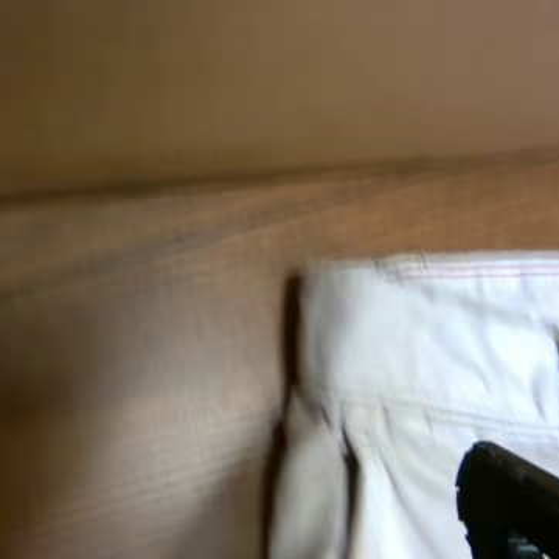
- To slide the beige cloth seen at (534, 351) toward the centre of the photo, which side of it should you push on, right or left?
a) right b) left
- a
- Tapping the beige cloth seen at (534, 351) on its right edge sends it which way, away from the centre or toward the centre of the image?
a) toward the centre b) away from the centre
- a
